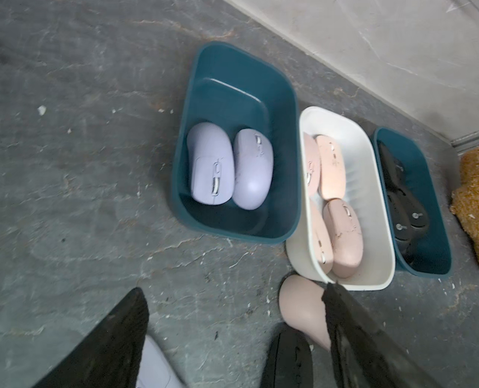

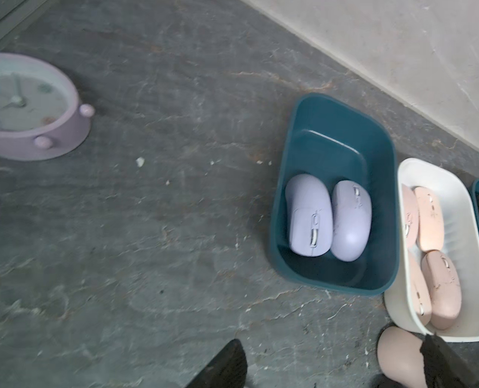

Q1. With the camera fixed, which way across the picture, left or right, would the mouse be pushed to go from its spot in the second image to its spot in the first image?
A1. Left

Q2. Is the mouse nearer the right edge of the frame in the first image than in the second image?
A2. No

